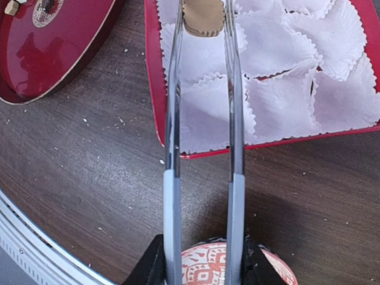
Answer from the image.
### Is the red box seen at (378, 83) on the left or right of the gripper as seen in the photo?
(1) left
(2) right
2

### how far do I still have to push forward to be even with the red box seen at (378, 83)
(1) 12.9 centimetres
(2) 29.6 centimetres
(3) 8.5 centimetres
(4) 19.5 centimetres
3

